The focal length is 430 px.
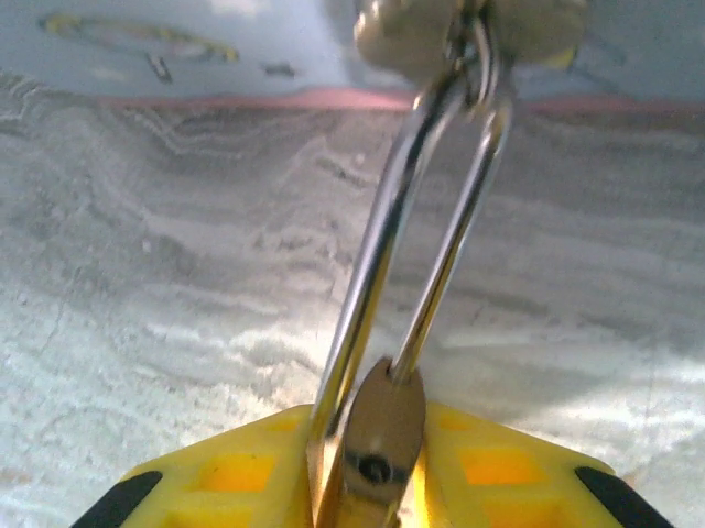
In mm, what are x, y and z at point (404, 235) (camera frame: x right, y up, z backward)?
(10, 6, -89)

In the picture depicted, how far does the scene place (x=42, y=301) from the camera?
4.18 inches

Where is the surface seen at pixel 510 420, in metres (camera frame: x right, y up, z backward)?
(0.032, -0.033, -0.090)

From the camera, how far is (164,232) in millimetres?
98

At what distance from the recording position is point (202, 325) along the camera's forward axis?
3.92 inches

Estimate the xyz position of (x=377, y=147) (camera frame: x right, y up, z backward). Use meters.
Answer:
(0.004, 0.024, -0.088)

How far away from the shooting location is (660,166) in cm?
8.0

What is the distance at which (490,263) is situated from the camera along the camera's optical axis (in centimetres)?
8.7

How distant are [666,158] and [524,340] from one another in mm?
43

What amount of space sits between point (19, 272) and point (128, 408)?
0.143 ft

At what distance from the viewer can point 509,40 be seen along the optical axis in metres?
0.044

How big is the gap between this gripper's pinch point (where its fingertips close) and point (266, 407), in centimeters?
2.3

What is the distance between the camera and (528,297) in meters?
0.087

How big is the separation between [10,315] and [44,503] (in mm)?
51

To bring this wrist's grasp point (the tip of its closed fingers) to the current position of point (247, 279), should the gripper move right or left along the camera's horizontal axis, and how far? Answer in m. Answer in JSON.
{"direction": "left", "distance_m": 0.026}

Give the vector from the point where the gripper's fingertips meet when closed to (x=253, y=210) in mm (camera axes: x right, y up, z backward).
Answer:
(-24, 47, -1)

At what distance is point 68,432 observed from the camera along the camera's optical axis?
109 mm

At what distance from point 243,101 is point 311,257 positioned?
36 mm

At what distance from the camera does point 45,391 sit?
10.9 centimetres

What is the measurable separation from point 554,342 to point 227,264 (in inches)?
2.81

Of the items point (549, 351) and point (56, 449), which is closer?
point (549, 351)

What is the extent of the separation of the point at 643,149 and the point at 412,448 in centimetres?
7.0

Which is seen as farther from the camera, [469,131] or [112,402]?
[112,402]

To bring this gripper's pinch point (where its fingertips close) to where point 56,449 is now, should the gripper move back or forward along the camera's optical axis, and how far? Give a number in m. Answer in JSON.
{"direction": "forward", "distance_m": 0.018}
